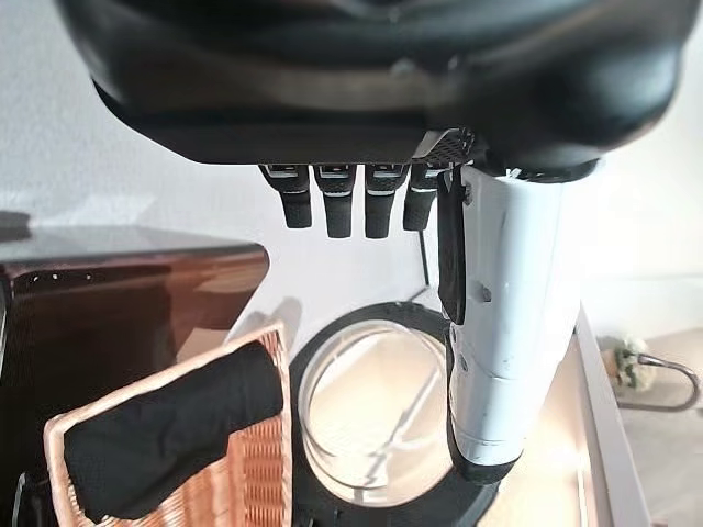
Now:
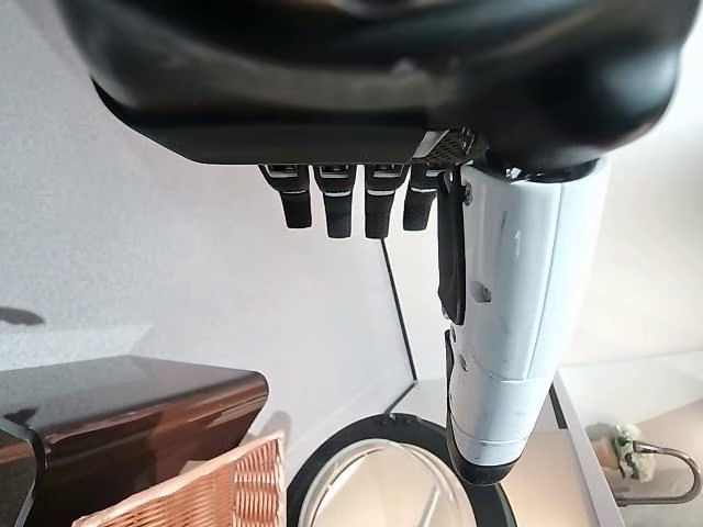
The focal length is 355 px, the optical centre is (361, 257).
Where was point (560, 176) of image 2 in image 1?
on the gripper
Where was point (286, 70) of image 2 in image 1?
on the gripper
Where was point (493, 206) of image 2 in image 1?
on the gripper
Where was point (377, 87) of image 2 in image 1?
on the gripper
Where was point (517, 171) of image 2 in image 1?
on the gripper
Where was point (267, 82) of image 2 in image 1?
on the gripper
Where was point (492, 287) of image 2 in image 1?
on the gripper
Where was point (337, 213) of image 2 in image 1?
on the gripper
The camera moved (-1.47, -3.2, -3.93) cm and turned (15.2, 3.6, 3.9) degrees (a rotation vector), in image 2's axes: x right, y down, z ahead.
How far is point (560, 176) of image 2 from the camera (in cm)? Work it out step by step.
In image 1: it moves with the camera, so can't triangulate
Depth ≈ 6.0 cm
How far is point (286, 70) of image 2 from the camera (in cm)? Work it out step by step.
In image 1: it moves with the camera, so can't triangulate
Depth ≈ 5.3 cm
